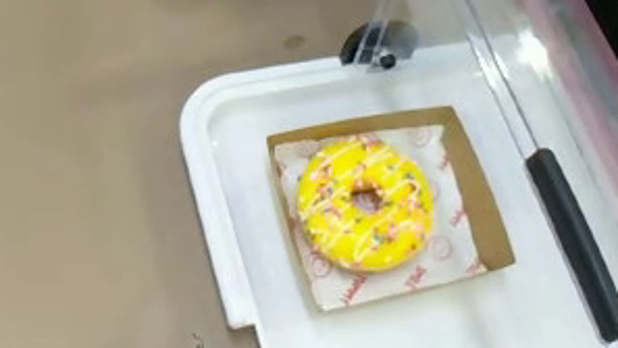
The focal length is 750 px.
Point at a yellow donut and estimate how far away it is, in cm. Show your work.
Location: (365, 196)
Opposite edges: (298, 204), (431, 204)
Size in the image = 431 - 298 = 133 px
Real size ≈ 9.0 cm
Depth = focal length × real size / size in the image = 750 × 9.0 / 133 = 50.8 cm
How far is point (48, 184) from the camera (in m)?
0.484
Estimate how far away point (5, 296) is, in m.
0.442
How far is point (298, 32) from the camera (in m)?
0.593
